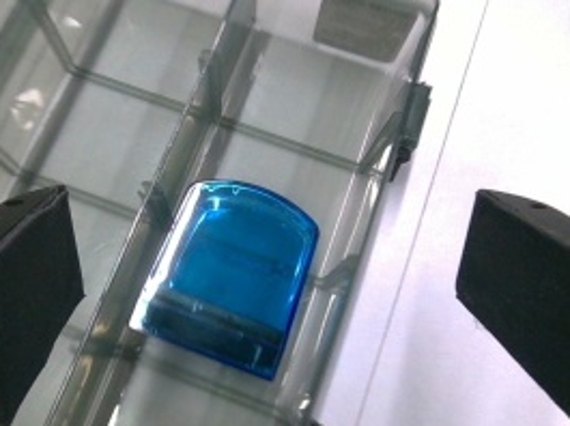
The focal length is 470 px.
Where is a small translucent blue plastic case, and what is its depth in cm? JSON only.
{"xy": [220, 293], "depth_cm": 15.5}
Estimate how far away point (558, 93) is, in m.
0.20
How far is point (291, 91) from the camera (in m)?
0.19
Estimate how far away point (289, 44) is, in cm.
19.7
